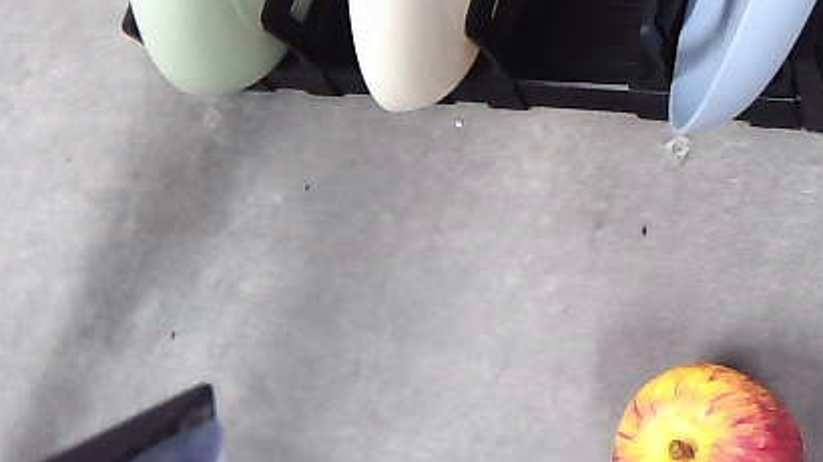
Which direction in the picture, right or left, would the apple near (709, 448) travel if it were pushed directly toward the gripper?
=> left
If the apple near (709, 448) gets towed away from the middle of the image, which side goes last, left or right?
=> left
